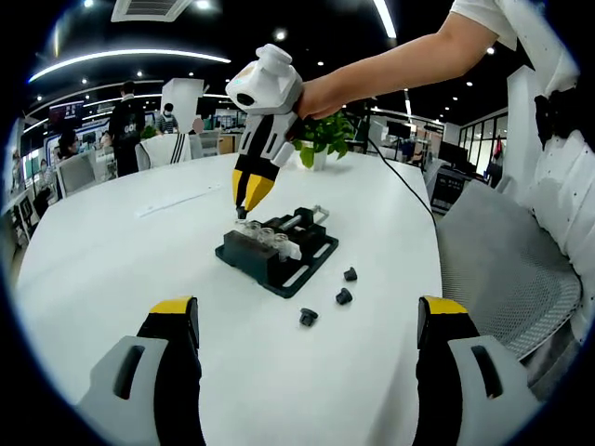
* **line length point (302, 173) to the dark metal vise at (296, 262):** 59.9cm
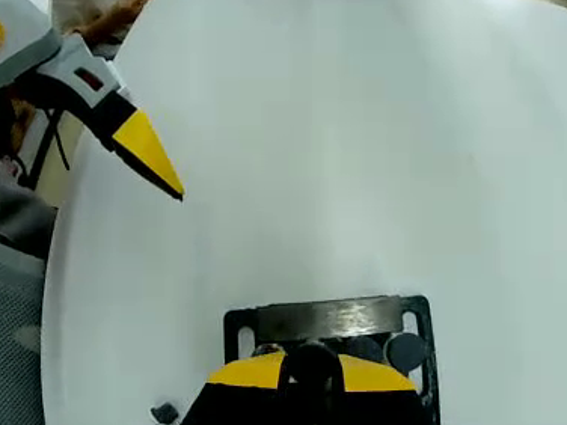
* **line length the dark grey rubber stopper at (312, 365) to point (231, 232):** 14.2cm
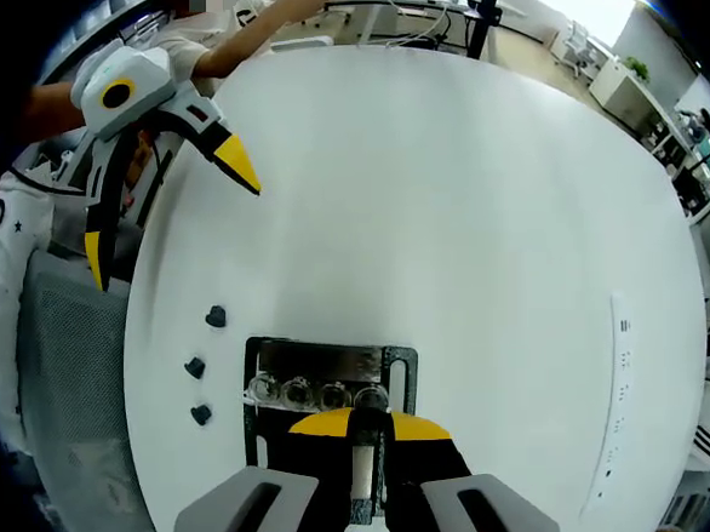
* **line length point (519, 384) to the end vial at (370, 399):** 14.6cm
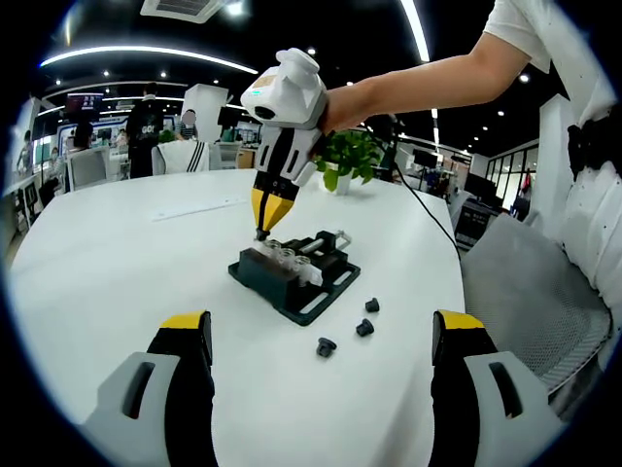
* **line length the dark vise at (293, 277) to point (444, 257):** 39.6cm
